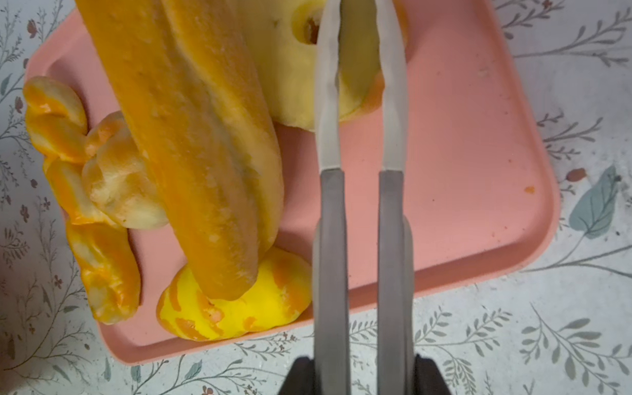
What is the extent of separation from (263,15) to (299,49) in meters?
0.03

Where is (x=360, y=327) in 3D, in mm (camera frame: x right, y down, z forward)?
(30, 77, 222)

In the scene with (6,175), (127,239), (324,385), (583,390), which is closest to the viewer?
(324,385)

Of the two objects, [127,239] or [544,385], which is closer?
[544,385]

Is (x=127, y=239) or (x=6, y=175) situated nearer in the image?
(x=127, y=239)

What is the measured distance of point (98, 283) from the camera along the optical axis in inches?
12.21

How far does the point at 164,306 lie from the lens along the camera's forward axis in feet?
0.84

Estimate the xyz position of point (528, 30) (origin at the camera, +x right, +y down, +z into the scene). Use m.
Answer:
(0.102, -0.076, 0.149)

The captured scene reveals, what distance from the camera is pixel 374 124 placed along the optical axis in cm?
19.4

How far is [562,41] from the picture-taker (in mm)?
143

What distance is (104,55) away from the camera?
4.40 inches

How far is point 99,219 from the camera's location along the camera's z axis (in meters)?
0.31

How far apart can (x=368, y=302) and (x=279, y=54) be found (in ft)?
0.45

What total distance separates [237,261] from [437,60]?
13.6cm

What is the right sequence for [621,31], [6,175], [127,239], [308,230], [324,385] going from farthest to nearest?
[6,175], [127,239], [308,230], [621,31], [324,385]

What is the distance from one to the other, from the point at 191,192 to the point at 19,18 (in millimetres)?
367

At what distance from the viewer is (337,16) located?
0.12m

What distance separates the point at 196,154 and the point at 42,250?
369 millimetres

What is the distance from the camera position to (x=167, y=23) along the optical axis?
0.367 ft

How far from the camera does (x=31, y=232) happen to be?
41.3 cm

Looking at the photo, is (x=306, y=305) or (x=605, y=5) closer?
(x=605, y=5)

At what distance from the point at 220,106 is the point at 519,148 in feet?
0.45

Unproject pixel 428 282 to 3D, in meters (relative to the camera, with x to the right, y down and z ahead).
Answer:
(0.064, 0.044, 0.187)
